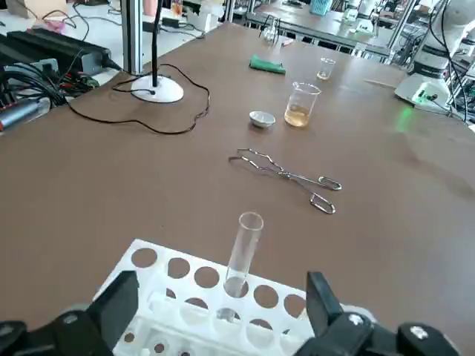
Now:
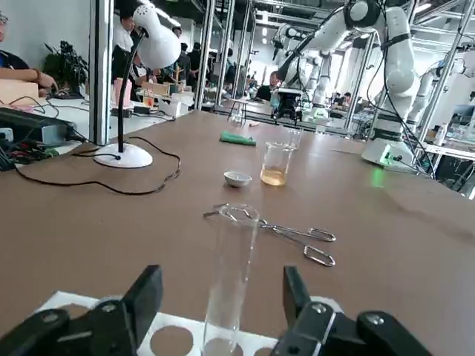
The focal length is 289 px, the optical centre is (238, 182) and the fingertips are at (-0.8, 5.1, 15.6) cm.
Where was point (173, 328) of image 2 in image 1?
[207, 269]
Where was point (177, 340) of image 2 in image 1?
[210, 276]
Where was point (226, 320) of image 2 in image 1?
[241, 267]
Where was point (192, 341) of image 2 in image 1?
[218, 278]
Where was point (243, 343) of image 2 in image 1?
[249, 280]
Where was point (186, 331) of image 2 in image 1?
[215, 271]
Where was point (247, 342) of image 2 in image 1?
[252, 280]
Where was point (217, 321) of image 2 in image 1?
[235, 268]
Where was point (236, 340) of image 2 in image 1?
[245, 278]
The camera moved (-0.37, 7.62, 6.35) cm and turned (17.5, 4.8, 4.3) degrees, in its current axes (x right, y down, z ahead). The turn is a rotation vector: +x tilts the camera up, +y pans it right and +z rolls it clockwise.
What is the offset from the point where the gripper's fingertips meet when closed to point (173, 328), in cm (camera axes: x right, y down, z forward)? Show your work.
Same point in image 1: (207, 269)
Lens distortion: small
With the camera's turn undone = (207, 269) rotated by (-17.5, -4.8, -4.3) degrees = (187, 384)
Parallax in y = 384 − 328 = 56 px
Pixels from centre = 384 − 182 = 202 px
Depth = (focal length × move down − pixels from centre × move ahead) ÷ parallax = (289 × 7.62 − 202 × 6.35) ÷ 56 = (2202.18 − 1282.7) ÷ 56 = 919.48 ÷ 56 = 16.4 cm
Right of the camera = (x − centre x) × depth ÷ focal length = (173 − 238) × 16.4 ÷ 289 = -3.7 cm
Down from the camera = (y − centre y) × depth ÷ focal length = (328 − 182) × 16.4 ÷ 289 = 8.3 cm
Offset = (right, down, depth) − fingertips = (-3.7, 8.3, 16.4) − (-0.8, 5.1, 15.6) = (-2.9, 3.2, 0.8) cm
Is that point where the fingertips would close? no
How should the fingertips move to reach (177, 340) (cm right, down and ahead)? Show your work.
Same point in image 1: (210, 276)
Lens distortion: small
With the camera's turn undone = (210, 276) rotated by (-17.5, -4.8, -4.3) degrees = (190, 394)
Parallax in y = 394 − 340 = 54 px
Pixels from centre = 394 − 182 = 212 px
Depth = (focal length × move down − pixels from centre × move ahead) ÷ parallax = (289 × 7.62 − 212 × 6.35) ÷ 54 = (2202.18 − 1346.2) ÷ 54 = 855.98 ÷ 54 = 15.9 cm
Right of the camera = (x − centre x) × depth ÷ focal length = (177 − 238) × 15.9 ÷ 289 = -3.4 cm
Down from the camera = (y − centre y) × depth ÷ focal length = (340 − 182) × 15.9 ÷ 289 = 8.7 cm
Offset = (right, down, depth) − fingertips = (-3.4, 8.7, 15.9) − (-0.8, 5.1, 15.6) = (-2.6, 3.6, 0.3) cm
Is that point where the fingertips would close? no
